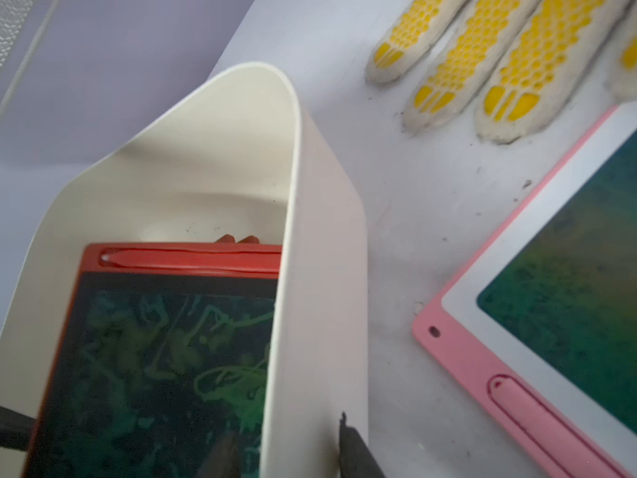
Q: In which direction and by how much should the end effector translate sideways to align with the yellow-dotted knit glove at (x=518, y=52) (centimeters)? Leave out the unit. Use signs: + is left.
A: -9.7
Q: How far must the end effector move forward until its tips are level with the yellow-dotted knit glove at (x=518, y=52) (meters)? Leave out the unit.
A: 0.093
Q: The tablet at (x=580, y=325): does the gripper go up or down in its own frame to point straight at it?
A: up
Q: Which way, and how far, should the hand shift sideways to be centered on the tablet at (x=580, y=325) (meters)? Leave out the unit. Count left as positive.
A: -0.097
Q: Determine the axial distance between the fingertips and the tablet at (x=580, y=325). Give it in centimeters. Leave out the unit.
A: 2.2
